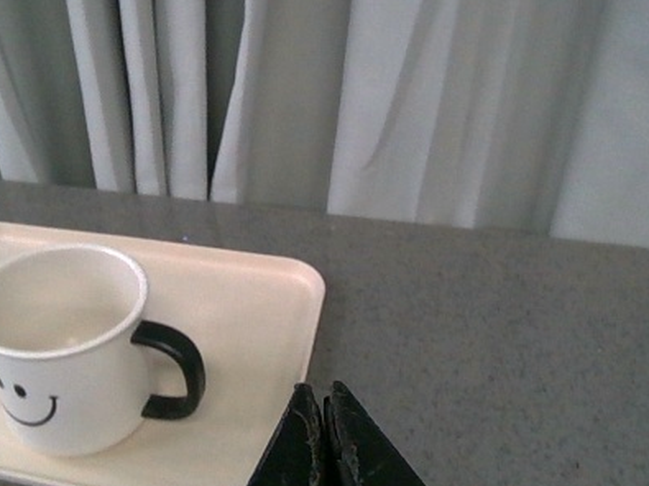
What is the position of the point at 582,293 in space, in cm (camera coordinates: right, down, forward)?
(19.4, 3.8, 51.2)

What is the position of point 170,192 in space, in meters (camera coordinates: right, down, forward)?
(-0.146, -0.047, 0.608)

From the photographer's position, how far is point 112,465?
13.78 inches

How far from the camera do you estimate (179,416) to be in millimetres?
360

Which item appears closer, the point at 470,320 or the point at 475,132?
the point at 470,320

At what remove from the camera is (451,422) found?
1.293 ft

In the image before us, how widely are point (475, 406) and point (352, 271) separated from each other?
155mm

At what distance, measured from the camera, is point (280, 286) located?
49.6 cm

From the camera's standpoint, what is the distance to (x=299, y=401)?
0.093 m

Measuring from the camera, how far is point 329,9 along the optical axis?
486 mm

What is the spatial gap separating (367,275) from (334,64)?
6.53 inches

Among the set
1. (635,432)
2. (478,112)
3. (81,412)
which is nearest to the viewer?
(81,412)

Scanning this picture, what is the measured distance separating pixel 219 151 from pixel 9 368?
0.303 metres

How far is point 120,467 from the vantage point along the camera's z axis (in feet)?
1.150

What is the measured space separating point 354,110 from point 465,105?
0.084 metres

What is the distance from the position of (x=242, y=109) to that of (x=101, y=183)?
177mm

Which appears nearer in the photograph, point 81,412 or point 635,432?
point 81,412

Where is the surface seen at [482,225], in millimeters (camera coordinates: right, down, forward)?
(136, -15, 583)

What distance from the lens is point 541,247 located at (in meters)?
0.563

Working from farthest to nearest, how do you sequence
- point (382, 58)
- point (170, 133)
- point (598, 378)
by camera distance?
1. point (170, 133)
2. point (382, 58)
3. point (598, 378)

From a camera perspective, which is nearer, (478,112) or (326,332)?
(326,332)

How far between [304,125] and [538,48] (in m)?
0.188

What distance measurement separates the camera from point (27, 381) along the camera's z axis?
0.310 meters
